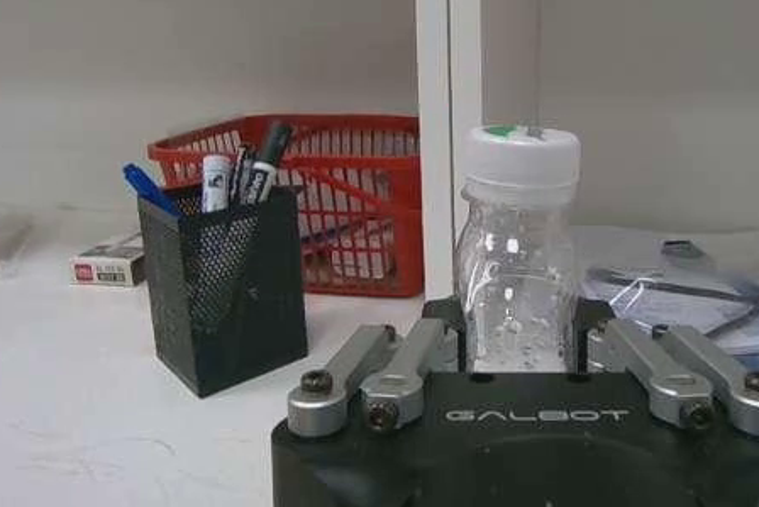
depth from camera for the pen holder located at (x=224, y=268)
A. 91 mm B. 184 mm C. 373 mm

C

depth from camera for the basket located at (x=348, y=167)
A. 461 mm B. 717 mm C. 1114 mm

A

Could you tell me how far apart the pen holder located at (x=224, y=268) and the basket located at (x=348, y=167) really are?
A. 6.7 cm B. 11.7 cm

B

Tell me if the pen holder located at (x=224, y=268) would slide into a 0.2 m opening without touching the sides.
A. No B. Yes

B

